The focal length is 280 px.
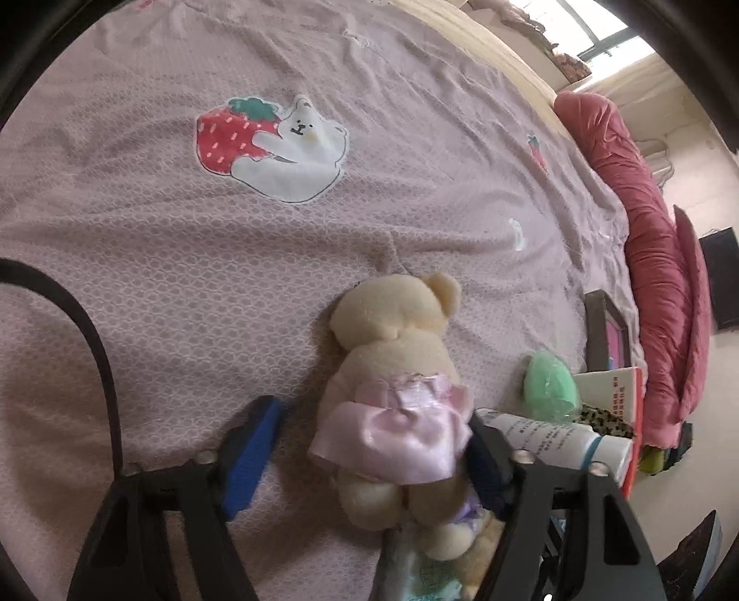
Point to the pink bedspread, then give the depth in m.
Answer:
(184, 259), 0.094 m

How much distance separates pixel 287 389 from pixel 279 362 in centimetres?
1.2

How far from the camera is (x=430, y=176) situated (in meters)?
0.182

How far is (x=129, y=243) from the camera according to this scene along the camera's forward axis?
0.082m

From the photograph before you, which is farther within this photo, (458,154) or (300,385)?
(458,154)

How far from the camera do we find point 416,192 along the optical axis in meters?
0.168

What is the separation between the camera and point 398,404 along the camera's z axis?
0.277 ft

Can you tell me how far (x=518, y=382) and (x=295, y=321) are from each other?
17.3cm

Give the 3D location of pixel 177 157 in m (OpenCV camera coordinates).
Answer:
(-0.094, -0.082, 0.100)

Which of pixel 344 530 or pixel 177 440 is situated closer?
pixel 177 440

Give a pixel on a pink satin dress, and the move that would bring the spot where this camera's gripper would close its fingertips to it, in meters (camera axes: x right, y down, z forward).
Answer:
(394, 441), offset (0.009, 0.001, -0.051)

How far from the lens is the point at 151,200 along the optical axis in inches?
3.49

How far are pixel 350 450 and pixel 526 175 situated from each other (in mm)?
357

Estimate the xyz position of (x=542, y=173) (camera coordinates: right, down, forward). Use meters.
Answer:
(0.237, -0.201, 0.289)

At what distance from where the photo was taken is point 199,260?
0.320 ft

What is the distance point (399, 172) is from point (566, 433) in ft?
0.591

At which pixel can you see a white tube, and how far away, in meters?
(554,439), 0.105 meters

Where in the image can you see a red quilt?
(656, 259)

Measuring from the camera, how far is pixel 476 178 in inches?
8.43

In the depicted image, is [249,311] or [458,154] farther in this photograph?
[458,154]

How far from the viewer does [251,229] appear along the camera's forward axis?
0.109 metres
